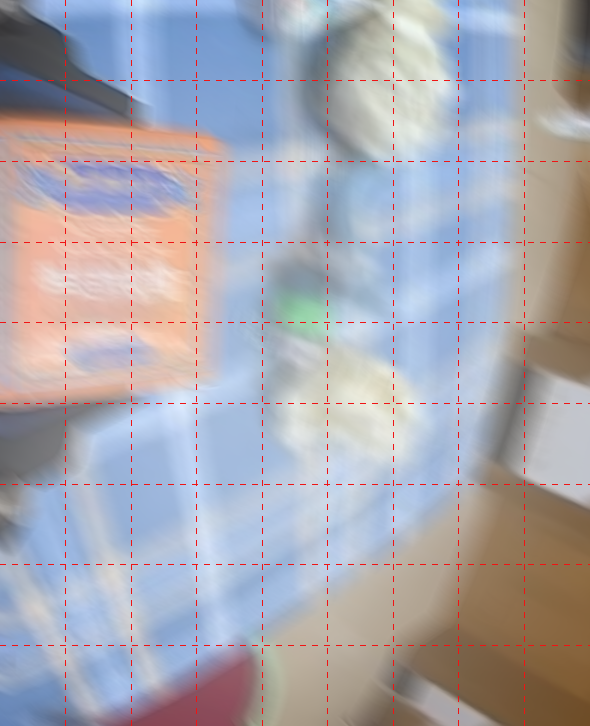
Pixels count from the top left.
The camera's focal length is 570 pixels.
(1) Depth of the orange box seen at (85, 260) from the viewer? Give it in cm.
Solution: 8.5 centimetres
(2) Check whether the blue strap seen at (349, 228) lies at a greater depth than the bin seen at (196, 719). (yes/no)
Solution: No
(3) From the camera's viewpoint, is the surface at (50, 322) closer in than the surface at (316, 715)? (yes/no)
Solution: Yes
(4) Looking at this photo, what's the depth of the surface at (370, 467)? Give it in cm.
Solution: 32.7 centimetres
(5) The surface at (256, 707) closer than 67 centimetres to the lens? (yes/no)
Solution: Yes
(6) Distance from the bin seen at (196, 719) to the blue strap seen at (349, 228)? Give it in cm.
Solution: 42.3 centimetres
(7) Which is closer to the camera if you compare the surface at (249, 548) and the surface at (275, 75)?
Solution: The surface at (275, 75)
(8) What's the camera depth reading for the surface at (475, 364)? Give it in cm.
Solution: 38.0 centimetres
